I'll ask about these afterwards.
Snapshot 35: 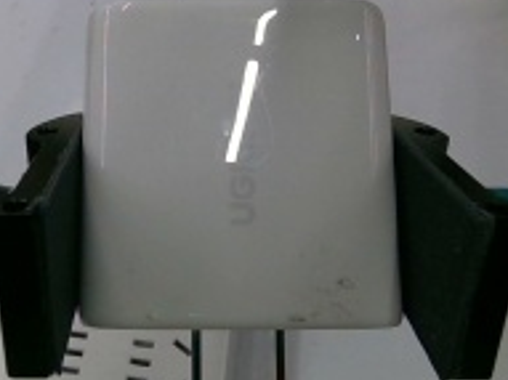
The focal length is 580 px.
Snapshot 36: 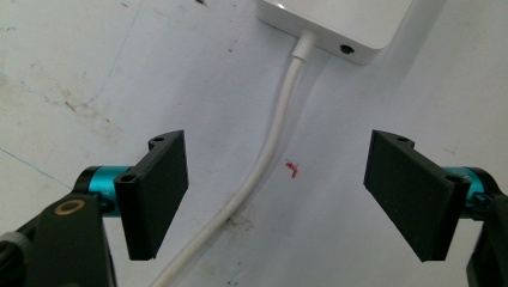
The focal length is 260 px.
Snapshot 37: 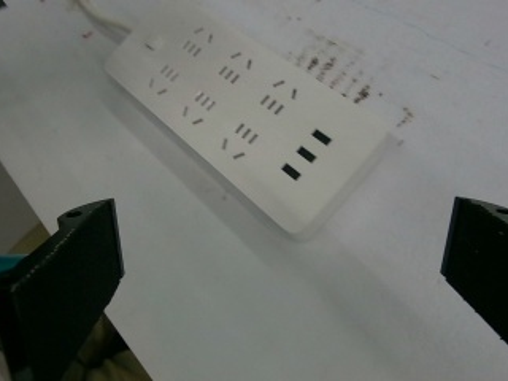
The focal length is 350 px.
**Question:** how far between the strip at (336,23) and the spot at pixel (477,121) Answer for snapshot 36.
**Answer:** 11.3 cm

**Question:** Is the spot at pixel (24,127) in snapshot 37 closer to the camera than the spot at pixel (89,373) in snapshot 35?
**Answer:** No

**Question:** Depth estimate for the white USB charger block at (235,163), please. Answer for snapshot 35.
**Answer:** 7.6 cm

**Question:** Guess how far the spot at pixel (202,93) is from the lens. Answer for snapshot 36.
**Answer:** 18.6 cm

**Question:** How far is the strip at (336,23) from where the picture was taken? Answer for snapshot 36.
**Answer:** 14.6 cm

